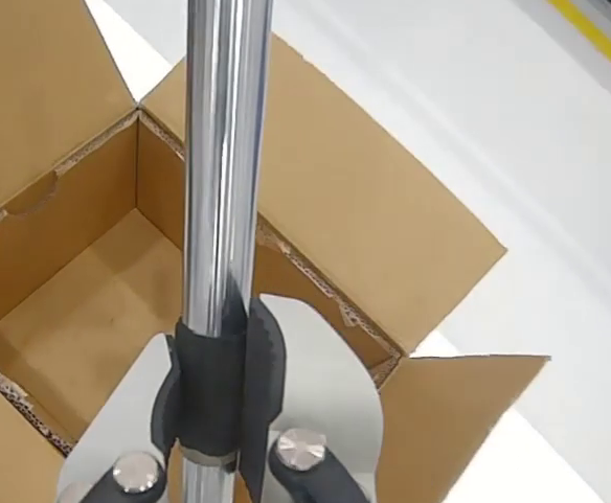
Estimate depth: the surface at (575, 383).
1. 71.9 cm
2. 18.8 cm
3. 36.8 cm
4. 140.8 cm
4

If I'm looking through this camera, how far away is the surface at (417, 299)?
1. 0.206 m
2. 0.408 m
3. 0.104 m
2

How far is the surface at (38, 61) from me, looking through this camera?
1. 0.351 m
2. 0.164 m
1

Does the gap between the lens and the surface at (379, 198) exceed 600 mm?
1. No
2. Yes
1

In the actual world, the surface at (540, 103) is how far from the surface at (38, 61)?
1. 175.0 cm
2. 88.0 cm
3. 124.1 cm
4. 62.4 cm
1

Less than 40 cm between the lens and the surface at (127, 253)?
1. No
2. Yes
1

